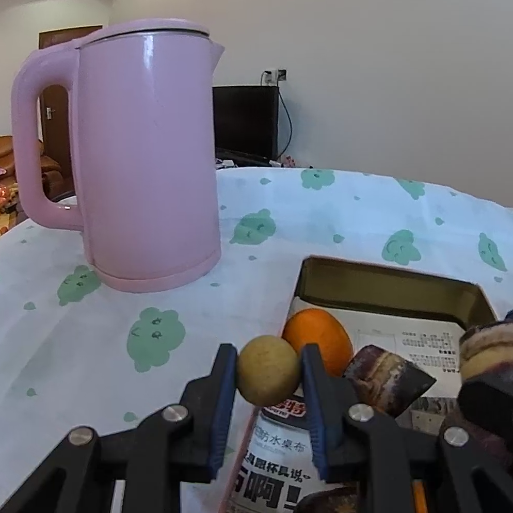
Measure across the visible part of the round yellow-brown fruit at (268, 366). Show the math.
Physical span ≈ 2.6 cm
Edge pixels: (268, 335), (268, 406)
Span in the image = 406 - 335 = 71 px
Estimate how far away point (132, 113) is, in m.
0.20
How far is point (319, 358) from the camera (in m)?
0.11
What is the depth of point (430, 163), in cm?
122.9
